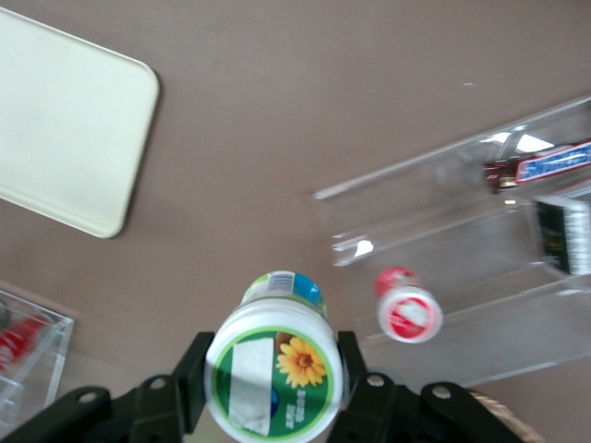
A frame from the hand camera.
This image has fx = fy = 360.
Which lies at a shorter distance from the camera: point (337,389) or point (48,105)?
point (337,389)
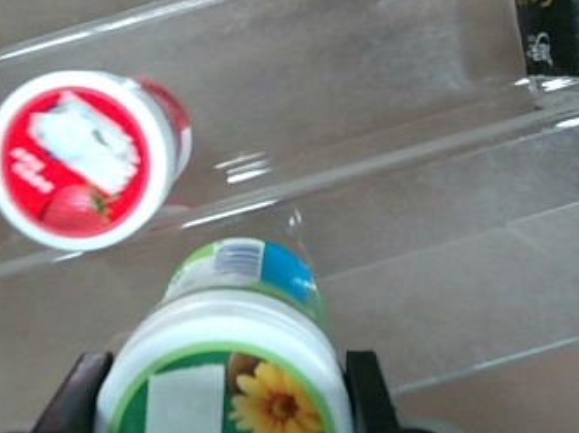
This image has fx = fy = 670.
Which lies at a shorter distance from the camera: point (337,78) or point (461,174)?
point (461,174)
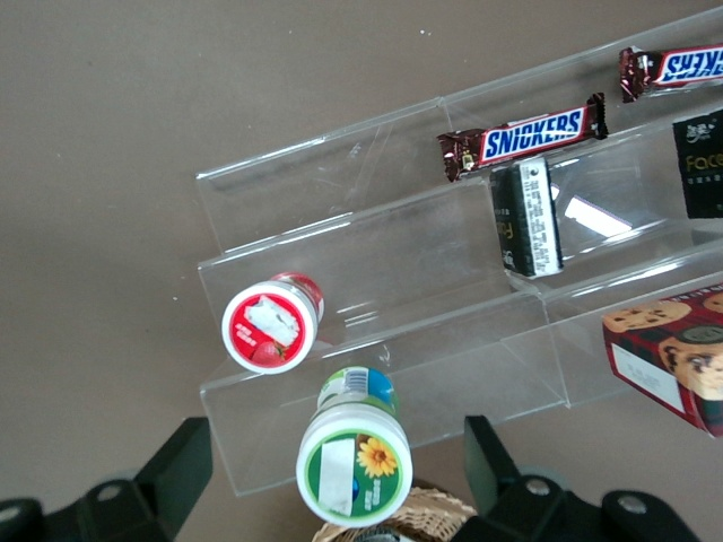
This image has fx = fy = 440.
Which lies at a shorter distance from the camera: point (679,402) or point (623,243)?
point (679,402)
